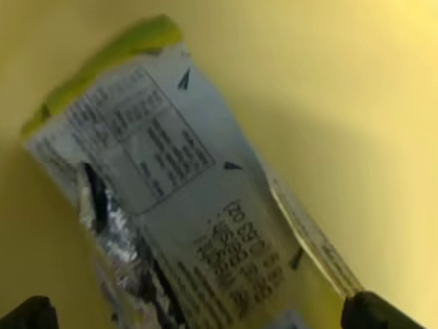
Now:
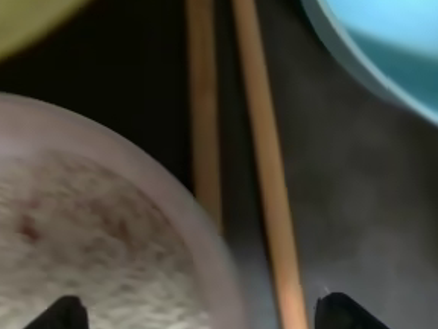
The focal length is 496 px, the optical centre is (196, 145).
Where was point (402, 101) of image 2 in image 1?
out of view
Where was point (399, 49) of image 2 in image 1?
out of view
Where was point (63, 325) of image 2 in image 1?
on the gripper
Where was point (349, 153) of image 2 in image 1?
out of view
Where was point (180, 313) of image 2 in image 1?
out of view
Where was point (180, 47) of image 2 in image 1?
out of view
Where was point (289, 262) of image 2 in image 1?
out of view
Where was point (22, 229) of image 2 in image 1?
out of view
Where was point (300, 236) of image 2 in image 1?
out of view
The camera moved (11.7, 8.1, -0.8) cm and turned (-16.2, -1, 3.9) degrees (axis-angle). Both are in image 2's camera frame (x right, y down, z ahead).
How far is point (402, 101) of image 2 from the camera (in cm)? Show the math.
In image 1: out of view, so can't triangulate
Estimated depth ≈ 10.0 cm
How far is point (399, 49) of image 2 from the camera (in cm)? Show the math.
In image 1: out of view, so can't triangulate
Estimated depth ≈ 14.5 cm
